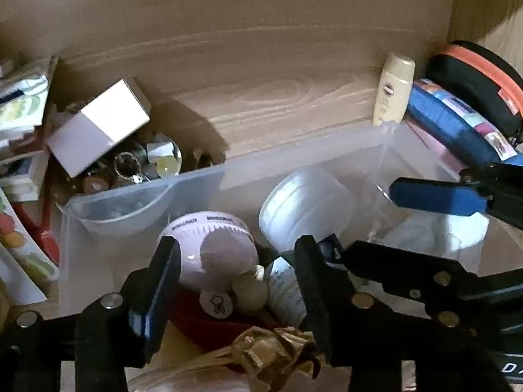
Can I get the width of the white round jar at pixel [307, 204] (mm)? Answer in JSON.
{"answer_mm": 61}
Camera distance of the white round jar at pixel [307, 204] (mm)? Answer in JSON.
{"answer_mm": 183}
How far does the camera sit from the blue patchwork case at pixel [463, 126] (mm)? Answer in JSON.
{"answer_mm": 258}
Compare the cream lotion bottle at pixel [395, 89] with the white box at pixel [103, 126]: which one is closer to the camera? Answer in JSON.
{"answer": "white box"}
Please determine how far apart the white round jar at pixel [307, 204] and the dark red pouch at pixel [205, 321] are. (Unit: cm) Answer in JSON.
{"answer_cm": 9.9}
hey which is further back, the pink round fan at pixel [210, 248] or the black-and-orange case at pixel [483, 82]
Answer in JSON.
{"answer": "black-and-orange case"}
